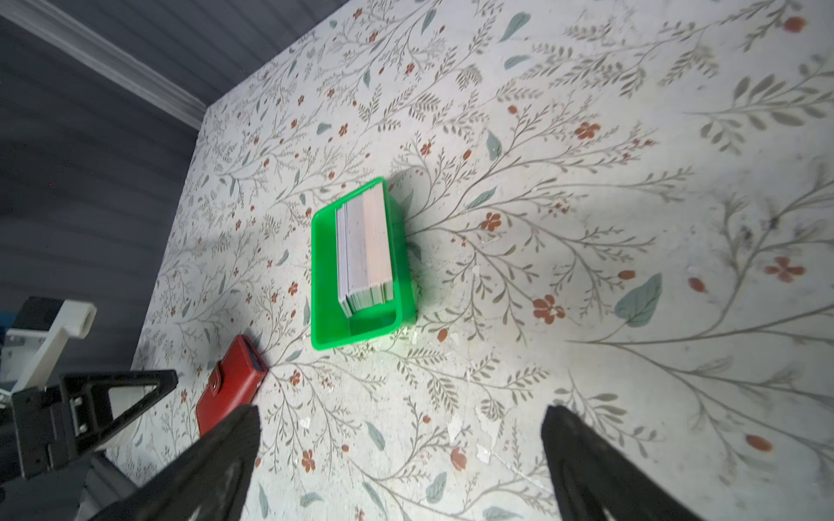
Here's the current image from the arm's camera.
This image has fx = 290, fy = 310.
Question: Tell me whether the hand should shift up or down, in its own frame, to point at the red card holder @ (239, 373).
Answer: down

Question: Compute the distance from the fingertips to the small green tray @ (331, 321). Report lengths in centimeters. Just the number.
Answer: 18.7

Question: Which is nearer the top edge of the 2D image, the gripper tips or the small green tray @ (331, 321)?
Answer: the small green tray @ (331, 321)

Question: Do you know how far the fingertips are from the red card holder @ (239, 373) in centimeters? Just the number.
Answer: 31.3

